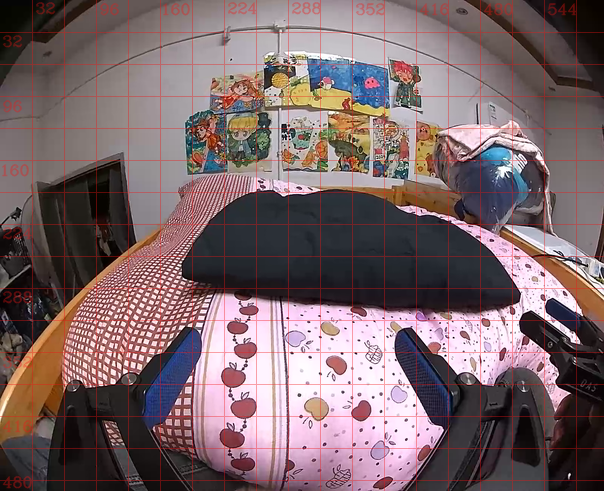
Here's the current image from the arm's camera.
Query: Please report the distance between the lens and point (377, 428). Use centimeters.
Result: 15.6 cm.
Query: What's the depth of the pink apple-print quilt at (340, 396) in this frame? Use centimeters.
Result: 17.1 cm.
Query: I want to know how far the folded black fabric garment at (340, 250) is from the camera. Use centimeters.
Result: 25.1 cm.
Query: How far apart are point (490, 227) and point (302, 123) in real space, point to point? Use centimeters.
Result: 106.5 cm.
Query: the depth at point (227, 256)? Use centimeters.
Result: 23.9 cm.
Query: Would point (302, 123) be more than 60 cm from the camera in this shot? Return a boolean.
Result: True
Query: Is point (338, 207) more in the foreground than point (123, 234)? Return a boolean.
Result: True
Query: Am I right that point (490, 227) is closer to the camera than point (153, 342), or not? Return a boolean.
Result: False
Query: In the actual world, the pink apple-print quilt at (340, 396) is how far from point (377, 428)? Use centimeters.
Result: 4.8 cm.
